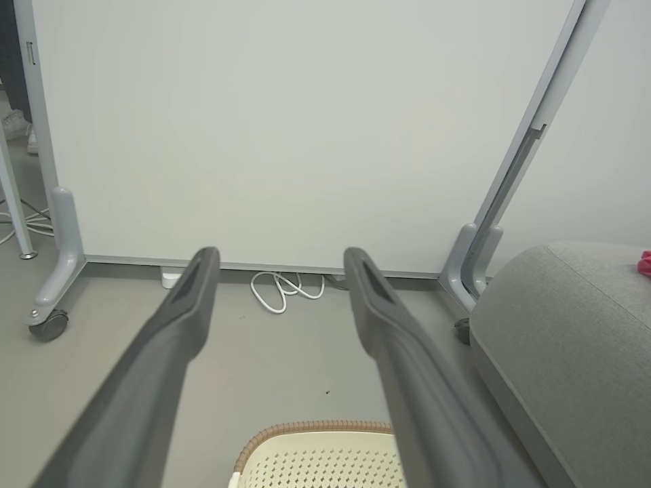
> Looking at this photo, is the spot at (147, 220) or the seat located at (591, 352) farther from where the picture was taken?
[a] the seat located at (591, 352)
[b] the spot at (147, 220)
b
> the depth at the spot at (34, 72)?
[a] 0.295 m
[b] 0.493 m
b
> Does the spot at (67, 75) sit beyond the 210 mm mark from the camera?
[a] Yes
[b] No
a
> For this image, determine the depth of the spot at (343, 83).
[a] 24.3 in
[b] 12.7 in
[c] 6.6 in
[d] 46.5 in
a
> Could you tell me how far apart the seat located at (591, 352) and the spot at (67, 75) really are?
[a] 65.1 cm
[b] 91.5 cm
b
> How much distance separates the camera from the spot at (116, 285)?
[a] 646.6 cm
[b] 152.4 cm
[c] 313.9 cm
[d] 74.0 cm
d
